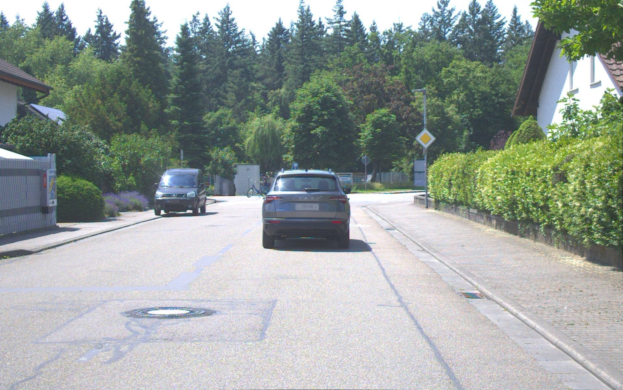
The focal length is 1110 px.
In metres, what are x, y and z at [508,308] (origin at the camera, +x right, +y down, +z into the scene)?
(2.29, 1.34, 12.82)

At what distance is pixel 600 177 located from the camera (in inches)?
645

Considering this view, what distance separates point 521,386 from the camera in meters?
8.11

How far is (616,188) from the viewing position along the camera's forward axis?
15.5 meters

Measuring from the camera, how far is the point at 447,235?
87.5ft

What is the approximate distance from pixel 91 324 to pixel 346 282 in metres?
5.27

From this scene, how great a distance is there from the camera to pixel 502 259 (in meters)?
19.1

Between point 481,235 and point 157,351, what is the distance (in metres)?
17.1

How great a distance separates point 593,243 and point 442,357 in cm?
860

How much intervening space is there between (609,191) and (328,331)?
21.6ft

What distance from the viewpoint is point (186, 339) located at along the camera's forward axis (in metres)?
10.0

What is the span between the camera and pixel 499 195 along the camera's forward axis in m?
26.5

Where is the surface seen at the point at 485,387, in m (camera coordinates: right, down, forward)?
(1.27, 1.41, 8.02)

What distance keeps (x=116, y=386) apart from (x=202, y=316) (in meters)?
3.67

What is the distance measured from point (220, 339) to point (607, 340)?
3.48 meters

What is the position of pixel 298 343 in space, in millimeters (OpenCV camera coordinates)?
(-97, 1349, 9956)

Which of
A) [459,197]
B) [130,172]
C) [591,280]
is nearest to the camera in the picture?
[591,280]

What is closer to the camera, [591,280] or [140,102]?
[591,280]

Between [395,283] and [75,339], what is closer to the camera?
[75,339]

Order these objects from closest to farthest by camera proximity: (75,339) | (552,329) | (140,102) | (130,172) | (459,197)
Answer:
(75,339)
(552,329)
(459,197)
(130,172)
(140,102)

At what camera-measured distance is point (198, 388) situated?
7.76m

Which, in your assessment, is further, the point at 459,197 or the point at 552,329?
the point at 459,197

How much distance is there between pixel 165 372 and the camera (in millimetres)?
8317
